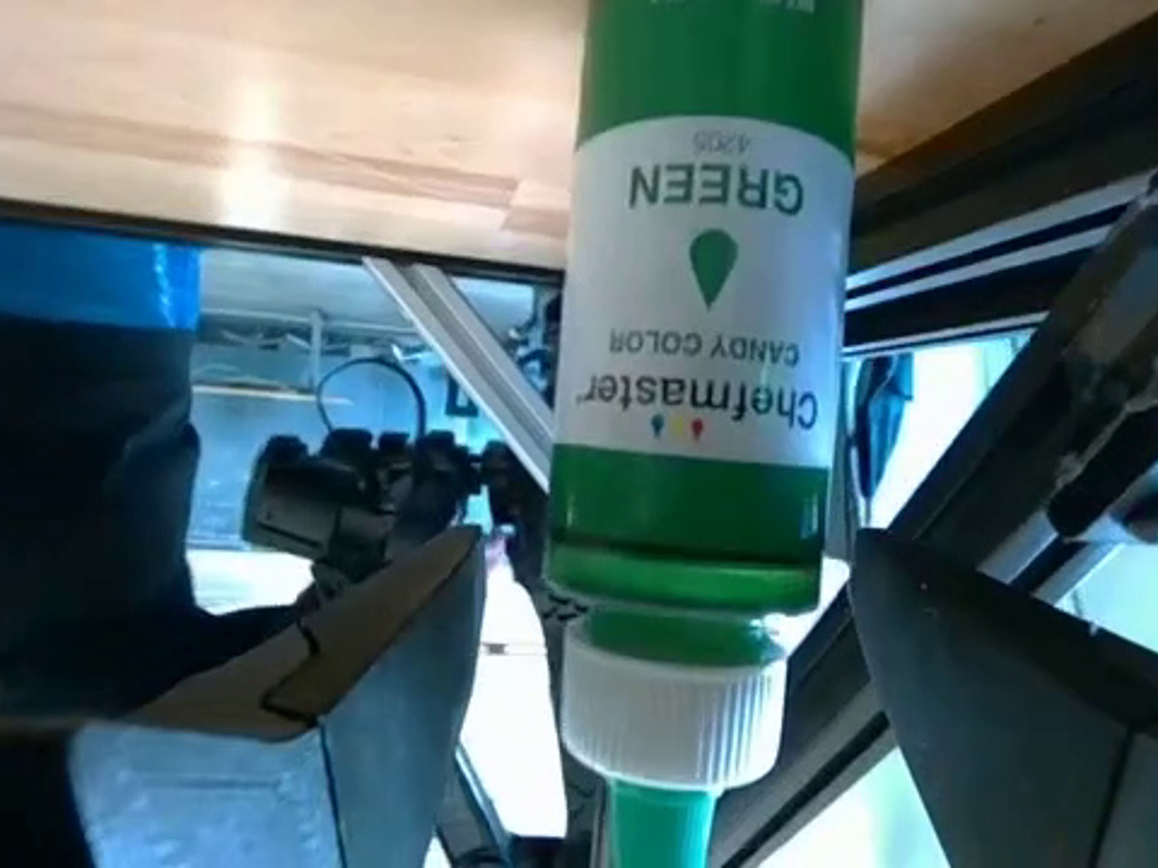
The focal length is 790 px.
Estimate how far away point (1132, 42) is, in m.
0.098
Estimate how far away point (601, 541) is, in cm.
8.6
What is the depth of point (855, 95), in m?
0.091
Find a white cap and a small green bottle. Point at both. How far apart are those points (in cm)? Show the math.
White cap: pixel (671, 724), depth ≈ 8.6 cm
Small green bottle: pixel (698, 372), depth ≈ 8.4 cm
Offset across the image ≈ 3.9 cm
Depth offset = 8.6 − 8.4 = 0.2 cm
Straight-line distance = √(offset across the image² + depth offset²) = √(3.9² + 0.2²) = 3.9 cm
